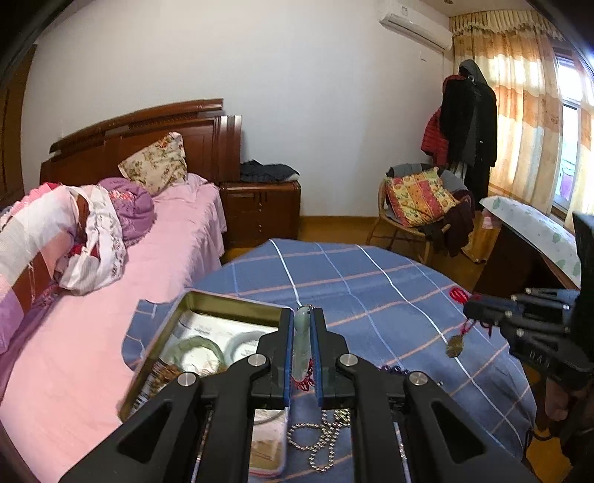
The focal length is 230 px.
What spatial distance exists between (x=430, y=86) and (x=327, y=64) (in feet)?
3.652

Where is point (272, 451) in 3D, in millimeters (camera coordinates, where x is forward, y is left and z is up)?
(158, 26, -186)

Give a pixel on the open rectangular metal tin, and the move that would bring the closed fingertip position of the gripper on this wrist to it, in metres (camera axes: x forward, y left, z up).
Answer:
(230,301), offset (0.153, 0.088, -0.023)

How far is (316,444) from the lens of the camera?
0.556 ft

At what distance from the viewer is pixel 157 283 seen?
22.43 inches

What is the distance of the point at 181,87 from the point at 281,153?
3.309ft

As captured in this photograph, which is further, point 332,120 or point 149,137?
point 332,120

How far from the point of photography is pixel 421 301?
364 millimetres

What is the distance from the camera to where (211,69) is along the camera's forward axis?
1196 millimetres

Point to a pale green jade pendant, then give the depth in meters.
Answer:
[303, 344], 0.116 meters

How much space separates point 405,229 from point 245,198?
100.4 centimetres

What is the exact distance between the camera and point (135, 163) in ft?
3.619

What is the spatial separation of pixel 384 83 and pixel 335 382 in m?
2.254

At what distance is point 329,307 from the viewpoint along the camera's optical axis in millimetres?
345

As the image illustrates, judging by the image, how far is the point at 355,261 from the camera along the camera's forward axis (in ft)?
1.502

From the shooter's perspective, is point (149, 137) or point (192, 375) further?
point (149, 137)

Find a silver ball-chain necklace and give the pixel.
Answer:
(319, 442)

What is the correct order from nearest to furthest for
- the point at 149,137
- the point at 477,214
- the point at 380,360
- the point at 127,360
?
the point at 380,360, the point at 127,360, the point at 149,137, the point at 477,214

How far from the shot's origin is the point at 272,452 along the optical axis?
0.157 meters

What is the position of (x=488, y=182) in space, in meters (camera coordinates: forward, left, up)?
(1.319, -1.557, 0.609)

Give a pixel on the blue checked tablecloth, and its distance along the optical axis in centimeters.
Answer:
[371, 282], 40.2 centimeters
